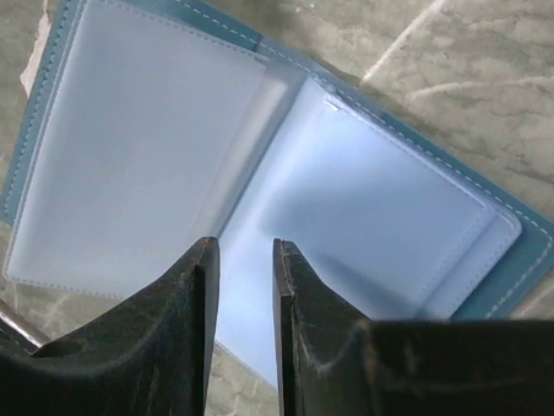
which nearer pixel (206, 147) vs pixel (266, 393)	pixel (206, 147)
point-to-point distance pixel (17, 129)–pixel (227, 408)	14.2 cm
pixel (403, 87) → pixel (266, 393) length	12.1 cm
